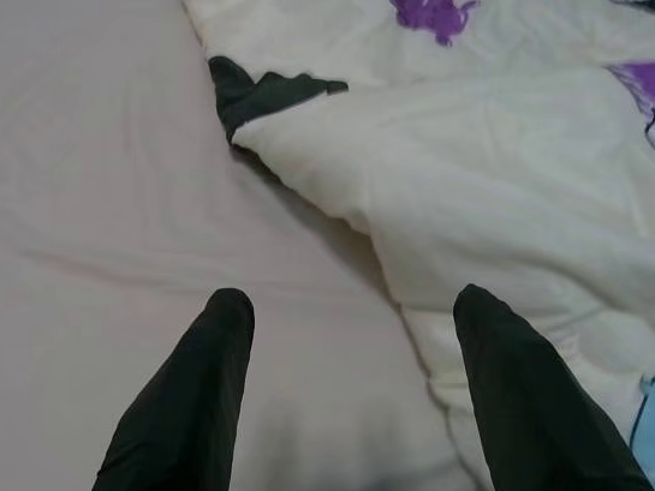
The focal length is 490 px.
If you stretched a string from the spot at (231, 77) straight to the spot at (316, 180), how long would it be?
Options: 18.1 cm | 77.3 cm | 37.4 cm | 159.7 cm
18.1 cm
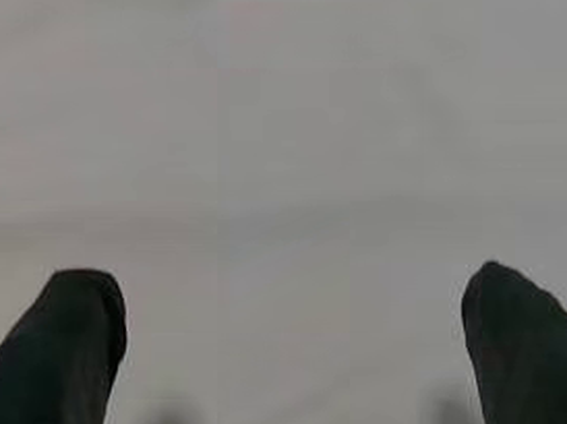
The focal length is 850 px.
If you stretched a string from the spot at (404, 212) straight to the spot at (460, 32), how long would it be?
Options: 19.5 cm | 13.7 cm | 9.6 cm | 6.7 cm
6.7 cm
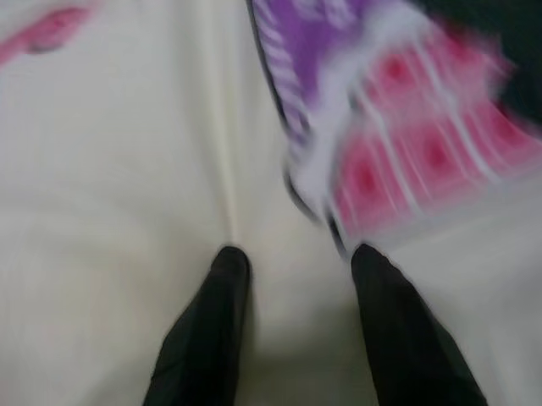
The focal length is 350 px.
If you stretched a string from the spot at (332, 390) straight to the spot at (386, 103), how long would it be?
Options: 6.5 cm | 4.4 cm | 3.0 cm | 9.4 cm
9.4 cm
